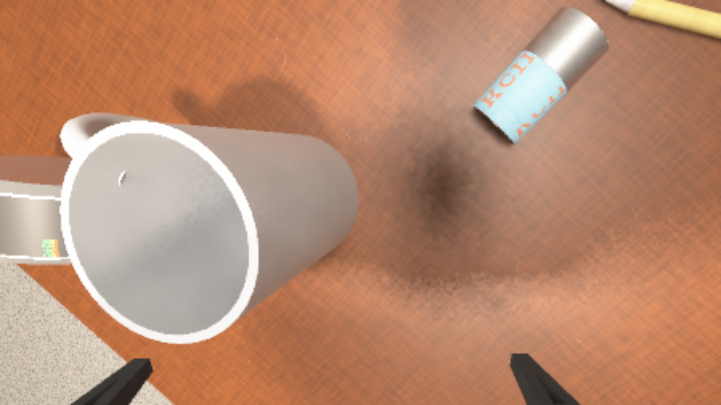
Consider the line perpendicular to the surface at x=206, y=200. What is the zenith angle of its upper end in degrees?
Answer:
90
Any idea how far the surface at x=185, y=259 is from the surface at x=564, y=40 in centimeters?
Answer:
17.6
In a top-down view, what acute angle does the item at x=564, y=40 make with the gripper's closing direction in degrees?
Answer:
48
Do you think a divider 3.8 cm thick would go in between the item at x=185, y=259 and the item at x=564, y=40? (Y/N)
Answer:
Y
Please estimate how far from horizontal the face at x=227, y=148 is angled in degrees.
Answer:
90
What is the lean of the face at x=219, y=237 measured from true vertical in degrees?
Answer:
0
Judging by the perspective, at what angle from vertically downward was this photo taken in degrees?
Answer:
18
